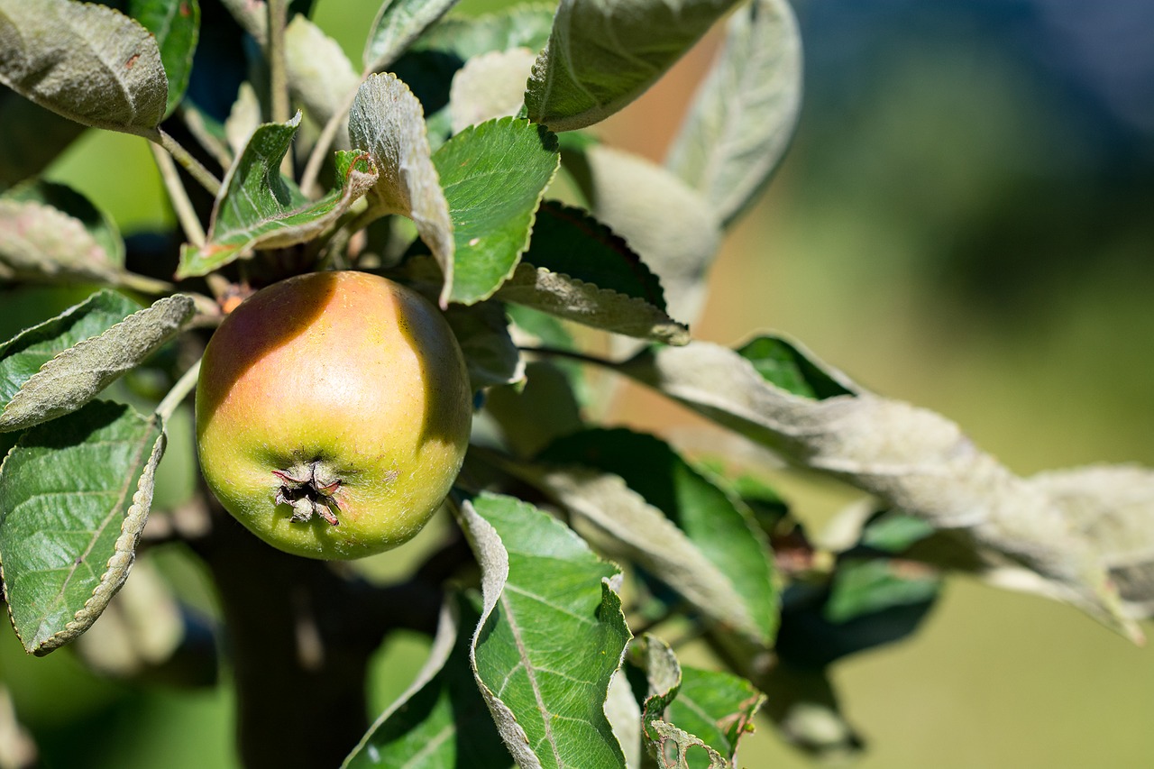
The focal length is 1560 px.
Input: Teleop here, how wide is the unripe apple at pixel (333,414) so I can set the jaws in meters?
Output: 0.054
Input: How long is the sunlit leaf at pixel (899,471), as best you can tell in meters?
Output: 0.134
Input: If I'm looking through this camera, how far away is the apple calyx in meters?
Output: 0.299
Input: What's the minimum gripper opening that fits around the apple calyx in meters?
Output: 0.016
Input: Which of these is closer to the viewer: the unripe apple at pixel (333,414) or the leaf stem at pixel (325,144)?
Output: unripe apple
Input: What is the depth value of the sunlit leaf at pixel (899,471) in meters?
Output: 0.363
